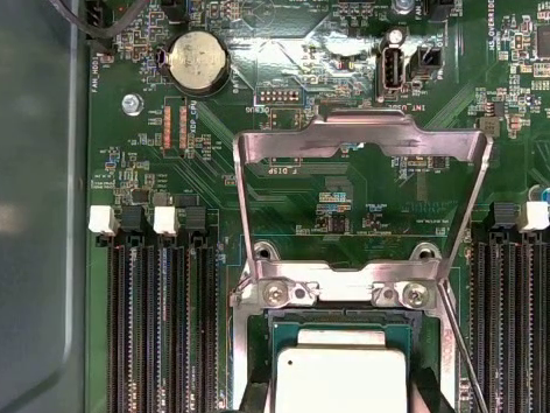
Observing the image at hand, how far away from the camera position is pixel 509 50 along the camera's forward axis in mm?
156

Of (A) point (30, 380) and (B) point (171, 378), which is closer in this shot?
(A) point (30, 380)

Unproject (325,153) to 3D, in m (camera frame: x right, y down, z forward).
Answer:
(0.017, -0.018, 0.154)

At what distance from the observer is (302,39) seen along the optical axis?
16.0cm

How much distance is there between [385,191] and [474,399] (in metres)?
0.076

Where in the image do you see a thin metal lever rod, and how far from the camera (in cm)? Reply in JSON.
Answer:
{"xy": [466, 359], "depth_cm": 15.4}

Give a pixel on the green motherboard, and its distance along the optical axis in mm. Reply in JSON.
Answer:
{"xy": [303, 67], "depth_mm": 160}

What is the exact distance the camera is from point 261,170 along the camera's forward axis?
0.525 ft

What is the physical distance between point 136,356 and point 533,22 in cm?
17.9

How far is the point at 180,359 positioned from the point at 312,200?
71 millimetres

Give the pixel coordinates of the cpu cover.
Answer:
(361, 139)

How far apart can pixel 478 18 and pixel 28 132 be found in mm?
150

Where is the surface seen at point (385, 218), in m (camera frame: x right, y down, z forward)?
(0.038, 0.004, 0.158)

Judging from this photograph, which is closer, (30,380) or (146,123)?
(30,380)

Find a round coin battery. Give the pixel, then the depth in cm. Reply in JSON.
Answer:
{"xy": [199, 61], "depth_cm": 15.7}

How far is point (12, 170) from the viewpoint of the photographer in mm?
128

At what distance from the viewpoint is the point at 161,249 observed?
0.517 feet

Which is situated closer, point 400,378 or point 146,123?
point 400,378

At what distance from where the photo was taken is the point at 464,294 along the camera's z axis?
0.507 ft

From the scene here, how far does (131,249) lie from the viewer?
15.8cm

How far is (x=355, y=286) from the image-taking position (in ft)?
0.500
